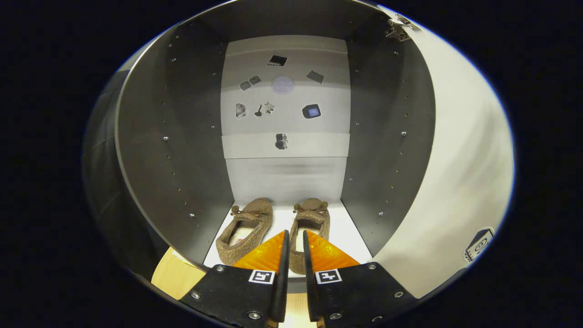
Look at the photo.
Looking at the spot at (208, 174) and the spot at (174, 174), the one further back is the spot at (208, 174).
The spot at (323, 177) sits 410 mm from the camera.
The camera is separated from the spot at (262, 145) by 365 mm.
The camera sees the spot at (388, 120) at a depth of 193 mm.
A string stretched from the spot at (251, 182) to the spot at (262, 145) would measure 126 mm.
